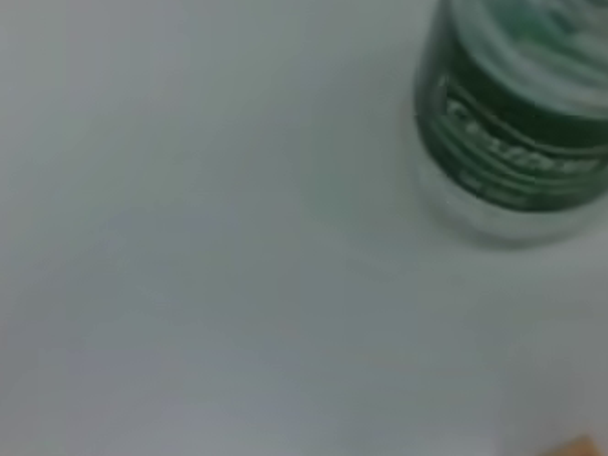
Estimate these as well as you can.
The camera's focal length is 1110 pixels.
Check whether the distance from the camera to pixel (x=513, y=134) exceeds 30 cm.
Nope
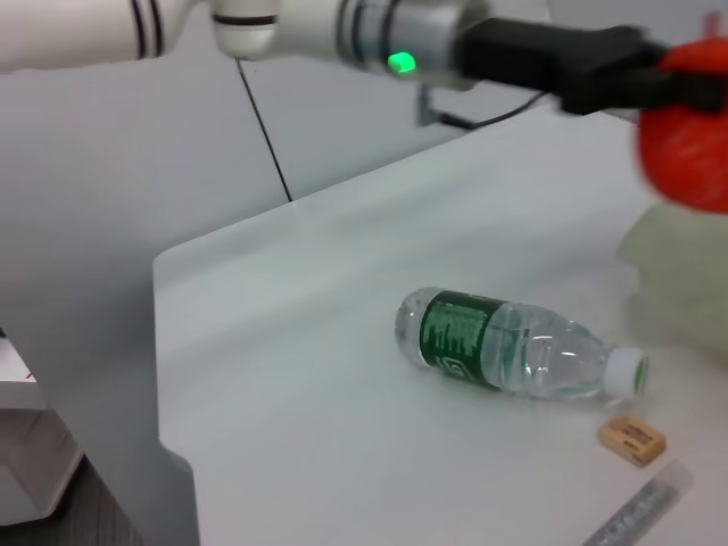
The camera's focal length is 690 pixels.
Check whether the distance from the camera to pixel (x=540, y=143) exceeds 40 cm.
Yep
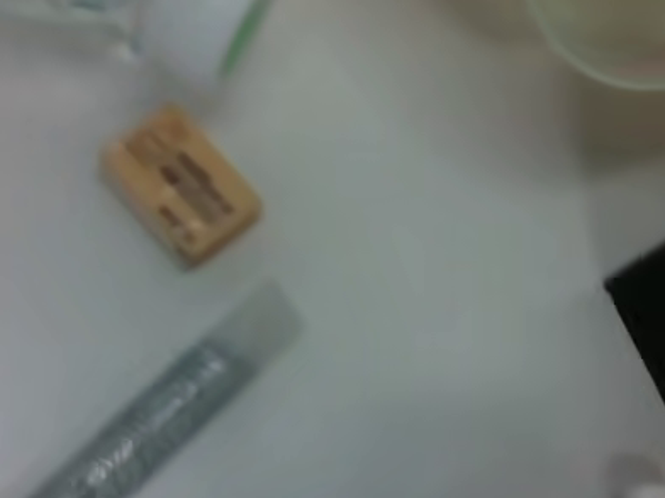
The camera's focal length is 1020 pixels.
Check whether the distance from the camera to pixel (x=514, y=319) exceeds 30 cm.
Nope
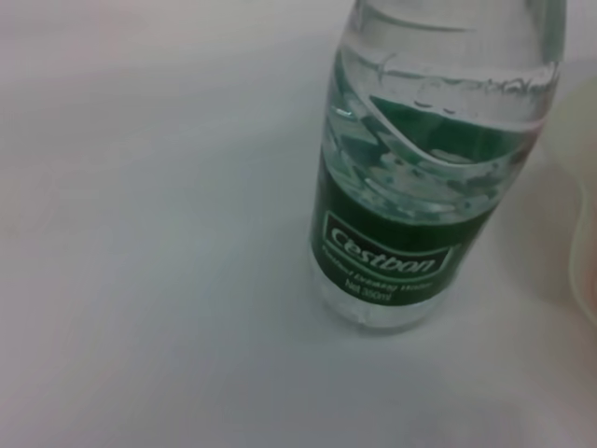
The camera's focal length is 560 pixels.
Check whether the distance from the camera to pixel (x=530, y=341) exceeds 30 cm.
Nope
